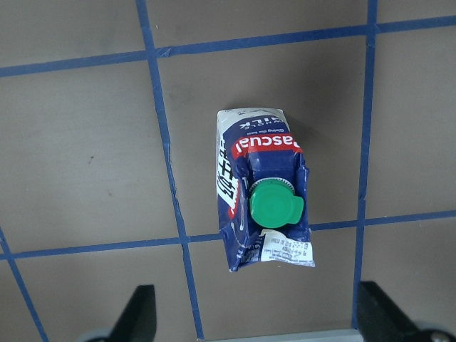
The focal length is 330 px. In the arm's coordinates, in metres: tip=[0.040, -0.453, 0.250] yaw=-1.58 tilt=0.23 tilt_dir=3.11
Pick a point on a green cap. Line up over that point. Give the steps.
Green cap: pixel (276, 206)
Going straight down, the gripper lands at: (248, 230)
Offset right in the image: about 0.018 m
Offset up in the image: about 0.016 m
Image right, in the arm's axes = (cos(yaw), sin(yaw)) = (cos(-1.58), sin(-1.58)) = (-0.009, -1.000)
Image up, in the arm's axes = (-sin(yaw), cos(yaw)) = (1.000, -0.009)
Move = offset right * image right + offset up * image up = 0.018 * (-0.009, -1.000) + 0.016 * (1.000, -0.009) = (0.016, -0.018) m
Target = tip + move = (0.040, -0.453) + (0.016, -0.018) = (0.056, -0.471) m
Length of the move = sqrt(0.016^2 + (-0.018)^2) = 0.024 m
Lined up before the move (within 0.02 m)? 0.024 >= 0.02, so no
